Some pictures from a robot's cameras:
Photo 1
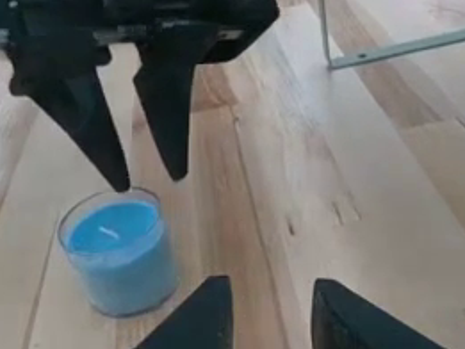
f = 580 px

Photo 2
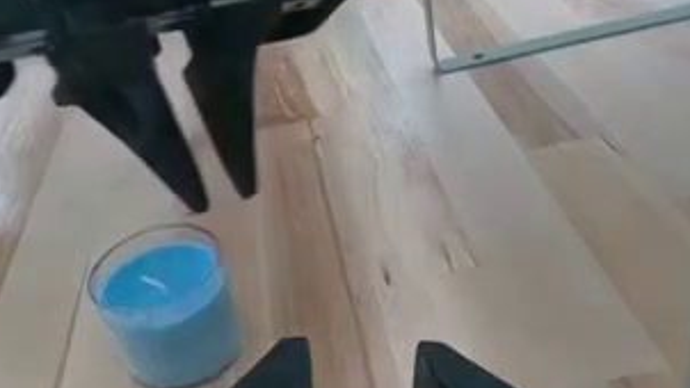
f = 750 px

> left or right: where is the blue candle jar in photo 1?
Left.
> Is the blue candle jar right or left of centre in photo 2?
Left.
